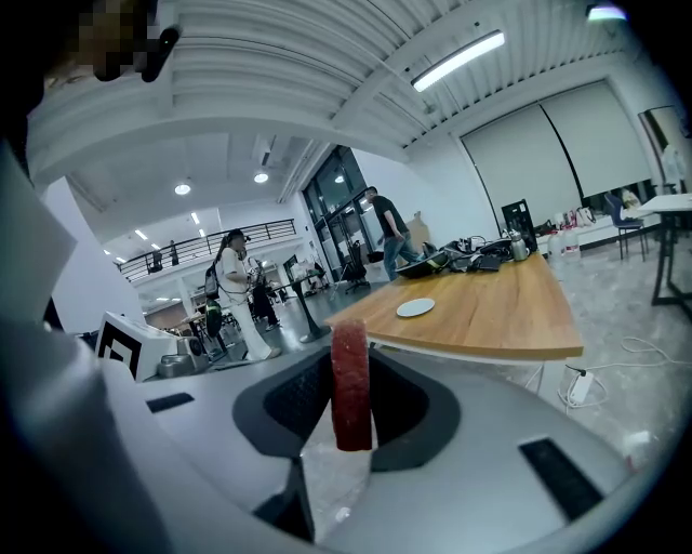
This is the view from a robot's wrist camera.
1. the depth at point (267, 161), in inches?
185.9 inches
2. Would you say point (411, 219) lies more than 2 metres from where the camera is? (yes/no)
yes
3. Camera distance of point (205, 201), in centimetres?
470.7 centimetres
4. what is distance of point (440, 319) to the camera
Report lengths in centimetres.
48.1 centimetres
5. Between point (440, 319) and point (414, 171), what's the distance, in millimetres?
3601 millimetres
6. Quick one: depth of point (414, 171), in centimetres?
304.0 centimetres
